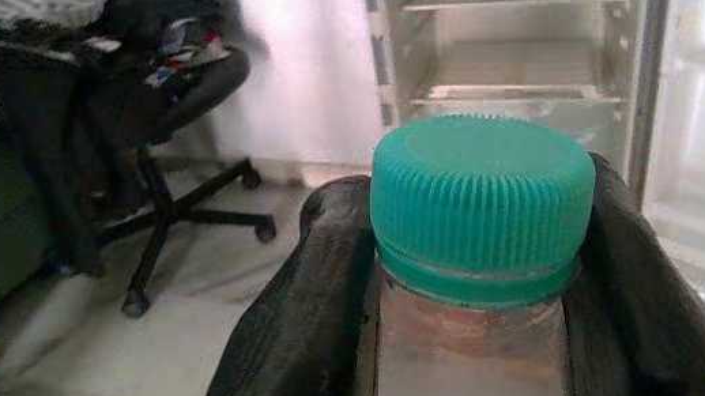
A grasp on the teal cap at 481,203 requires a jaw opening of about 28 millimetres.
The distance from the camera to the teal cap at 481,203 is 62 millimetres.
